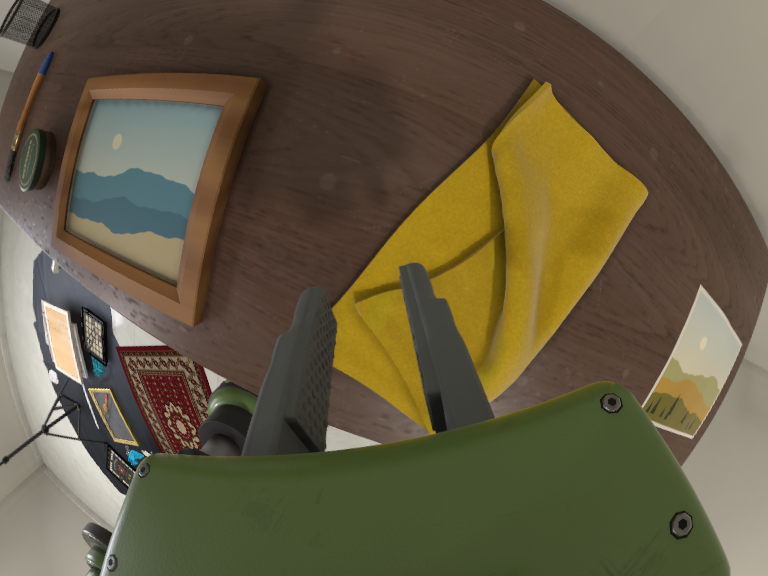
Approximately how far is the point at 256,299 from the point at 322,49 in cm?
19.4

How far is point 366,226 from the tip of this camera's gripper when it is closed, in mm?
65

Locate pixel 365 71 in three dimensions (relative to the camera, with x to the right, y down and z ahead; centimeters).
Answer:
(-1.3, -15.2, 17.5)

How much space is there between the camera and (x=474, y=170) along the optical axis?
0.184m

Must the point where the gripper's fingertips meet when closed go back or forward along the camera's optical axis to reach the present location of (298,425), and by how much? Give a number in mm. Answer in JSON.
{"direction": "back", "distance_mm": 74}

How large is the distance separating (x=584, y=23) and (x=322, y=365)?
36.1cm

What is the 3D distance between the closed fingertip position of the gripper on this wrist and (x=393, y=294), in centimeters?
5.3

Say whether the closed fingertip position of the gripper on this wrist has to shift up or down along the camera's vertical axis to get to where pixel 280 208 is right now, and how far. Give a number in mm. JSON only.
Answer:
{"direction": "up", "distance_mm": 53}

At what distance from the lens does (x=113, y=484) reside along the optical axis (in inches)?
55.17

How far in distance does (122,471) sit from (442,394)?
2.652m

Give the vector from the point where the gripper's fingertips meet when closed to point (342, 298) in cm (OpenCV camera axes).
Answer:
(-1.9, 1.0, 5.7)

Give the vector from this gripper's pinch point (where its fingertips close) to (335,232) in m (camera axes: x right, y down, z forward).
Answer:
(-0.024, -0.035, 0.053)

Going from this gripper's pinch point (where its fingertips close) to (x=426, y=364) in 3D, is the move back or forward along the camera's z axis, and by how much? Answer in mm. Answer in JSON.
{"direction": "back", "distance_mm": 70}

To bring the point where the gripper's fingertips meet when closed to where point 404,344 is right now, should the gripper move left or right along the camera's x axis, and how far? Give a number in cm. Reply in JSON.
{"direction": "right", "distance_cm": 2.3}

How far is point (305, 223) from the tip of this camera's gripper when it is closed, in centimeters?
8.1

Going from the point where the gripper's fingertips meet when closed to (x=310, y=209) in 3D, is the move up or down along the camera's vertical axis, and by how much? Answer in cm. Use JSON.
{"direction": "up", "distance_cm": 5.1}

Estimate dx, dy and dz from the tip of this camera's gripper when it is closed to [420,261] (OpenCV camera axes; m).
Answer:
(0.033, -0.015, 0.053)

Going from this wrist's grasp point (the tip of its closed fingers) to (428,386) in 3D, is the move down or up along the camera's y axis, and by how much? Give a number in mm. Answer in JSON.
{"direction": "down", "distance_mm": 26}

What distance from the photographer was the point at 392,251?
196mm

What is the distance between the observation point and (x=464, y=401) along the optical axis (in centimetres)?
6.2
